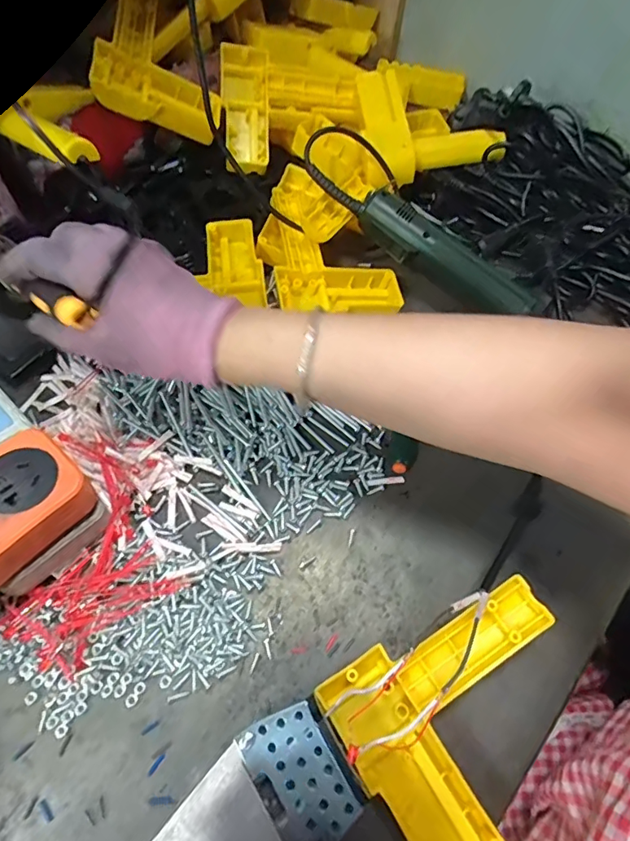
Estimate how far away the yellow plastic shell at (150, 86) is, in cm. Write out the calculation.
Edge pixels: (89, 74), (211, 134)
True span: about 13.0 cm
Span in pixels = sqrt((211 - 89)^2 + (134 - 74)^2) = 136 px
Focal length: about 480 px
Distance = focal length * true span / span in pixels = 480 * 13.0 / 136 = 45.9 cm
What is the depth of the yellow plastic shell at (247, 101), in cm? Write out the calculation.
Edge pixels: (243, 45), (246, 173)
True span: about 13.3 cm
Span in pixels = sqrt((246 - 243)^2 + (173 - 45)^2) = 128 px
Distance = focal length * true span / span in pixels = 480 * 13.3 / 128 = 49.9 cm
